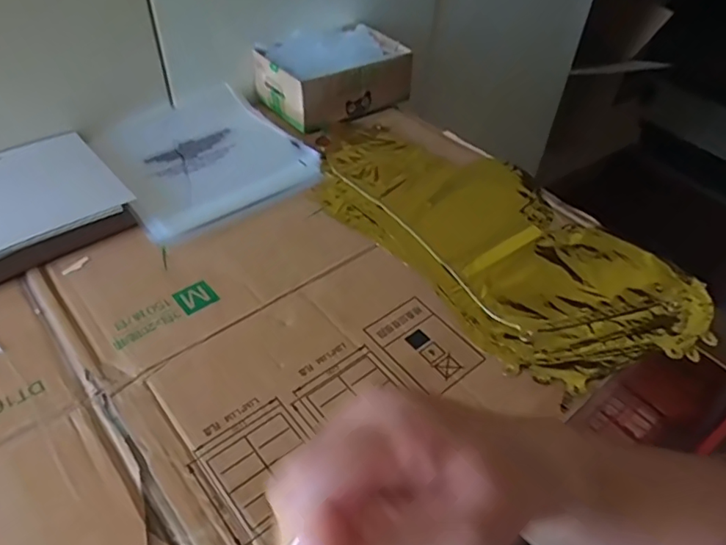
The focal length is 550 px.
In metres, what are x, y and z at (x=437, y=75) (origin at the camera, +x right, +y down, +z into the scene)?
(0.148, -0.389, 1.087)

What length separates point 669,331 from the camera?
514 millimetres

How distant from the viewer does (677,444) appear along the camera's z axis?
91.8 cm

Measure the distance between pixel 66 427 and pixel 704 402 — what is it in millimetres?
903

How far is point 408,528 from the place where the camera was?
0.17 m

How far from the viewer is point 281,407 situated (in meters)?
0.44

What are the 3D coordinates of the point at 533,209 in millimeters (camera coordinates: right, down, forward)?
(194, -71, 626)

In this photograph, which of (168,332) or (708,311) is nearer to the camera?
(168,332)

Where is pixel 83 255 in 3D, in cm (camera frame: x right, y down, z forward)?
(-27.9, -1.6, 54.8)

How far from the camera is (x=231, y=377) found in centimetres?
45.2

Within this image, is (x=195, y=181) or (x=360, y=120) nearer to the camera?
(x=195, y=181)

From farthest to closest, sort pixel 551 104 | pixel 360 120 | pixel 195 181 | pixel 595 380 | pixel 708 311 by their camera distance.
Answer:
pixel 551 104
pixel 360 120
pixel 195 181
pixel 708 311
pixel 595 380

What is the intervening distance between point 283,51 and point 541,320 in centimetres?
49.6

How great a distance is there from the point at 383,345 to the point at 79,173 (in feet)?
1.24

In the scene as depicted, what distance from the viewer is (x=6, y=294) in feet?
1.68

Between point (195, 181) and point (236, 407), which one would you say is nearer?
point (236, 407)

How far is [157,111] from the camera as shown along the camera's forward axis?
73.2cm

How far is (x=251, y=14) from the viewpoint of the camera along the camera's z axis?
0.86 meters

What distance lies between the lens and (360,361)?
1.544ft

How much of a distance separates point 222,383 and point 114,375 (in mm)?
89

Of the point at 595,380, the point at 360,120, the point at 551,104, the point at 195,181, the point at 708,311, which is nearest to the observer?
the point at 595,380

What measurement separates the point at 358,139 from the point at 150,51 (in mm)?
299

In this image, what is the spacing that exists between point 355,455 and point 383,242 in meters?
0.42
